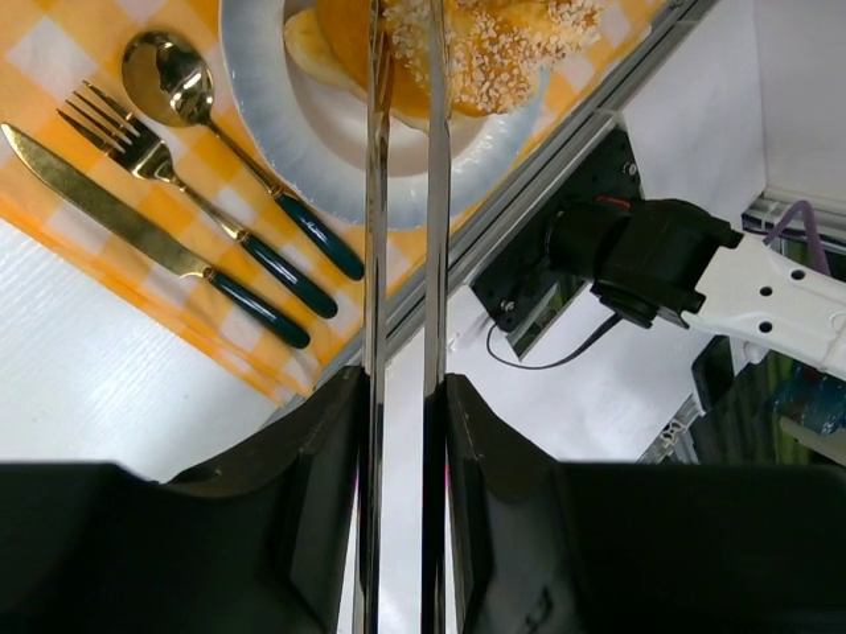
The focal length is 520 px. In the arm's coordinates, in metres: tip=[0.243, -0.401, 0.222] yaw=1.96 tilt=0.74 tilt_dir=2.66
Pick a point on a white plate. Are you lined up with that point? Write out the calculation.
White plate: pixel (307, 126)
Where the gripper would land if it went straight down: (216, 230)
Offset right in the picture ≈ 0.048 m
Offset up in the picture ≈ 0.056 m
Picture right, in the arm's axes = (cos(yaw), sin(yaw)) = (cos(1.96), sin(1.96)) = (-0.379, 0.925)
Picture up, in the arm's axes = (-sin(yaw), cos(yaw)) = (-0.925, -0.379)
Move = offset right · picture right + offset up · picture up = 0.048 · (-0.379, 0.925) + 0.056 · (-0.925, -0.379) = (-0.070, 0.023) m
Goal = tip + move = (0.243, -0.401) + (-0.070, 0.023) = (0.173, -0.378) m
Distance to move = √((-0.070)² + 0.023²) = 0.074 m
Lined up (within 0.02 m)? 0.074 ≥ 0.02, so no
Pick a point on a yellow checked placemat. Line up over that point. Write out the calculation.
Yellow checked placemat: pixel (57, 42)
Where the gripper would land if it went straight down: (216, 230)
Offset right in the picture ≈ -0.055 m
Offset up in the picture ≈ 0.093 m
Picture right, in the arm's axes = (cos(yaw), sin(yaw)) = (cos(1.96), sin(1.96)) = (-0.379, 0.925)
Picture up, in the arm's axes = (-sin(yaw), cos(yaw)) = (-0.925, -0.379)
Move = offset right · picture right + offset up · picture up = -0.055 · (-0.379, 0.925) + 0.093 · (-0.925, -0.379) = (-0.065, -0.086) m
Goal = tip + move = (0.243, -0.401) + (-0.065, -0.086) = (0.178, -0.487) m
Distance to move = √((-0.065)² + (-0.086)²) = 0.108 m
Lined up before the move (within 0.02 m)? 0.108 ≥ 0.02, so no
